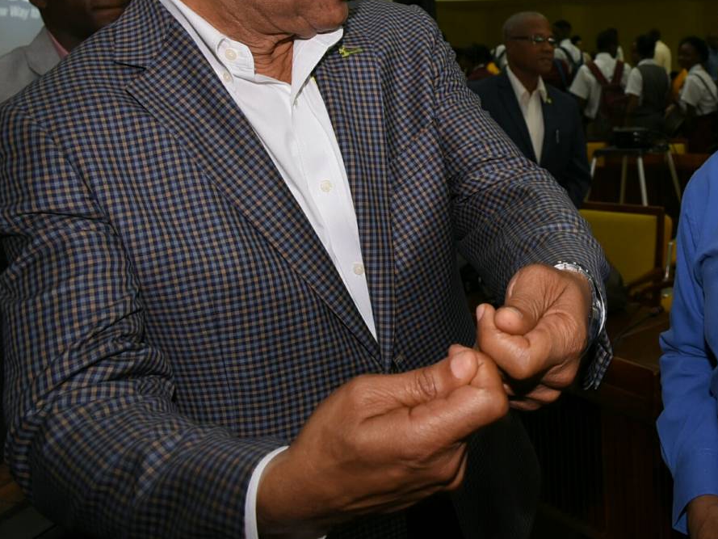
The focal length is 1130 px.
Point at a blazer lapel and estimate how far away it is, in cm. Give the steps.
Position in the image: (227, 148)
Edges: (130, 10), (375, 353)
Size in the image = √((375 - 130)² + (353 - 10)²) = 422 px
Actual size ≈ 36.2 cm
Distance from the camera = focal length × actual size / size in the image = 1130 × 36.2 / 422 = 96.9 cm
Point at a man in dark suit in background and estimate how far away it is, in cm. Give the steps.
Position in the image: (536, 104)
Edges: (506, 20), (576, 204)
Size in the image = √((576 - 506)² + (204 - 20)²) = 197 px
Actual size ≈ 55.4 cm
Distance from the camera = focal length × actual size / size in the image = 1130 × 55.4 / 197 = 317.8 cm
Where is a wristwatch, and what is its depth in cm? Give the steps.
Position in the image: (597, 300)
Edges: (573, 261), (599, 337)
Size in the image = √((599 - 573)² + (337 - 261)²) = 80 px
Actual size ≈ 6.6 cm
Distance from the camera = focal length × actual size / size in the image = 1130 × 6.6 / 80 = 93.2 cm
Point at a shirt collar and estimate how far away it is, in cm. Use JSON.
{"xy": [236, 48], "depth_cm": 102.8}
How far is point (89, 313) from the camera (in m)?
0.862
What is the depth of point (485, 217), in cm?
108.7
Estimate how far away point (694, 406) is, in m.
1.293
